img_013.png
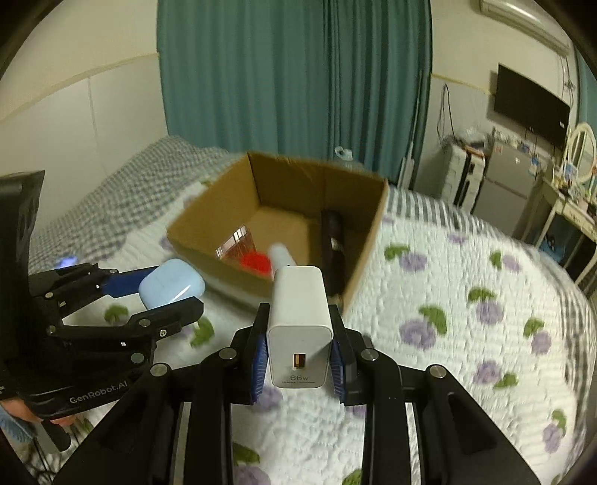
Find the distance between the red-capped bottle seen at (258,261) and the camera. Approximately 0.250 m.
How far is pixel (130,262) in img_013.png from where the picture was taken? Approximately 0.320 m.
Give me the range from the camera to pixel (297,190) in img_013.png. Approximately 0.351 m.
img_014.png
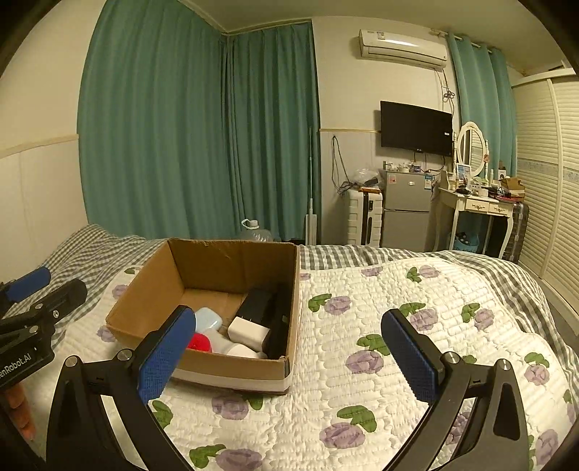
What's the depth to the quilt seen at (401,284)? Approximately 0.361 m.
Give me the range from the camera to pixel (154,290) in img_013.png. Approximately 0.137 m.
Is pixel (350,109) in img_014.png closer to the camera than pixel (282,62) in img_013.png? Nope.
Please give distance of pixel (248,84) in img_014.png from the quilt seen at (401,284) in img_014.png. Approximately 2.316 m.
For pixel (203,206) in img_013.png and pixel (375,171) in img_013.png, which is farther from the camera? Pixel (375,171) in img_013.png.
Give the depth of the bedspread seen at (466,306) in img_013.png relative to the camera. Approximately 0.242 m.
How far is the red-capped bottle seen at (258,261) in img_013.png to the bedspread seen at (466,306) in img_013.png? Approximately 0.279 m.
